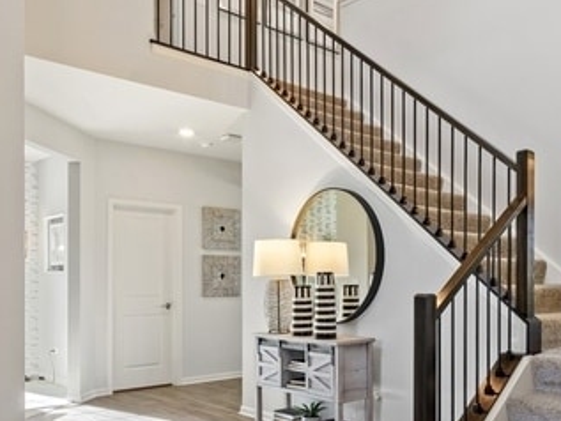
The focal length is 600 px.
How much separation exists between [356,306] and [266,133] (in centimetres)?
190

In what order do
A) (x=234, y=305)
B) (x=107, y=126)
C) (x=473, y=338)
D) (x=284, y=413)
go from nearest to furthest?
(x=473, y=338) < (x=284, y=413) < (x=107, y=126) < (x=234, y=305)

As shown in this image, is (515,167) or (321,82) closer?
(515,167)

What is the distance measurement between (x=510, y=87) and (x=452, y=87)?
2.13 feet

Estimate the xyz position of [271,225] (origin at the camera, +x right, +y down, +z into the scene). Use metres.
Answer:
(-0.05, 0.14, 5.31)

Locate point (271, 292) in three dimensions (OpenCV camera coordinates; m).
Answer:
(-0.06, 0.68, 4.92)

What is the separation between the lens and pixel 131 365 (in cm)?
685

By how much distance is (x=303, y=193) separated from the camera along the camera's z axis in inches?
195

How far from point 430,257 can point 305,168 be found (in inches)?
60.1

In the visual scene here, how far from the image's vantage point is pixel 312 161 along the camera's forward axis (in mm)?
4894

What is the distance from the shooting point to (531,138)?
447 centimetres

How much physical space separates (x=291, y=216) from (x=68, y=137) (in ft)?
8.47

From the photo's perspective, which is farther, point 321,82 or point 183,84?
point 321,82

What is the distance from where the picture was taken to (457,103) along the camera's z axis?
16.9 feet

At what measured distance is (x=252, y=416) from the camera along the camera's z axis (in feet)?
17.2

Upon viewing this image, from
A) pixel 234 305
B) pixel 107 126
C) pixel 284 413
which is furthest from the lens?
pixel 234 305

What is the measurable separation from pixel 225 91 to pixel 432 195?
2087 millimetres

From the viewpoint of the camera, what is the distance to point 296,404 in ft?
15.5

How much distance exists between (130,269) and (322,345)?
3.51m

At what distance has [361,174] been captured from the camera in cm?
439

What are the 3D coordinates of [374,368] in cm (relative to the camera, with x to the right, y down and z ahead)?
(67, 113, 413)

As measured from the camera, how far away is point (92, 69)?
480 cm
